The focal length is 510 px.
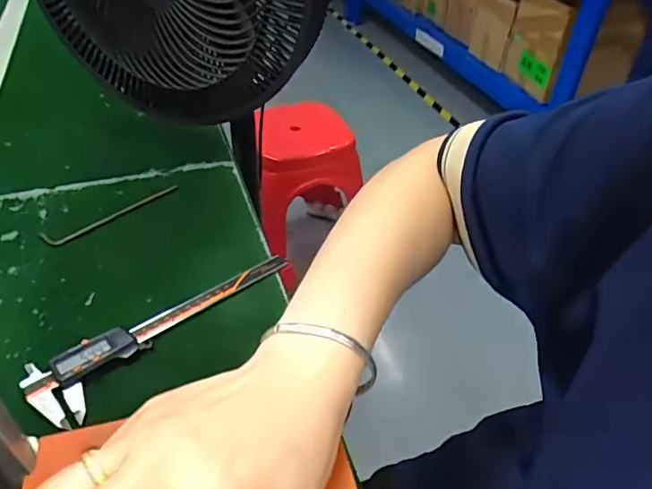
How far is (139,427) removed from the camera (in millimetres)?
190

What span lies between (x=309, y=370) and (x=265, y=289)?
24.8 centimetres

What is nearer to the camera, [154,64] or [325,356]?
[325,356]

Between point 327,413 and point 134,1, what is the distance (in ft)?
1.622

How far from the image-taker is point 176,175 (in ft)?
2.022

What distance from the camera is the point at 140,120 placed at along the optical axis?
65.3cm

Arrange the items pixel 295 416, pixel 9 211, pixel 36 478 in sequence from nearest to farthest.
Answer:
1. pixel 295 416
2. pixel 36 478
3. pixel 9 211

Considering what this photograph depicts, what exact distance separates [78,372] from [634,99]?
394 mm

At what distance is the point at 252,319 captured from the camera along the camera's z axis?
0.443 meters

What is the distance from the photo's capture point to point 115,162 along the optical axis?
2.294 ft

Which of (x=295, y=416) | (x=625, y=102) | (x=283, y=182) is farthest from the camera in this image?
(x=283, y=182)

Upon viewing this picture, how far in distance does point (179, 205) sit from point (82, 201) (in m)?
0.112

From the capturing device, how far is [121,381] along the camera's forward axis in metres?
0.390

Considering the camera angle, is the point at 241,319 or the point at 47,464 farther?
the point at 241,319

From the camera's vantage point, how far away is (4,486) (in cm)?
22.3

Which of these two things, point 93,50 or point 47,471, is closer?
point 47,471

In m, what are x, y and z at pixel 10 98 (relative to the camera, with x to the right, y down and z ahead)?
(-0.395, -0.183, 0.639)

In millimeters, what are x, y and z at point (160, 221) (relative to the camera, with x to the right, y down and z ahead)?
(-205, -28, 635)

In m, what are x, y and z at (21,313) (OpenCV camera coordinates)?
(-0.262, 0.060, 0.440)

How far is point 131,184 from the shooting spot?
58.8 cm

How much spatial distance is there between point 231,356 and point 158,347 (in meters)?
0.059

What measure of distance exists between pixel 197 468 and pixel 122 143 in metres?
0.596

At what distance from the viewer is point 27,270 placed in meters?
0.477
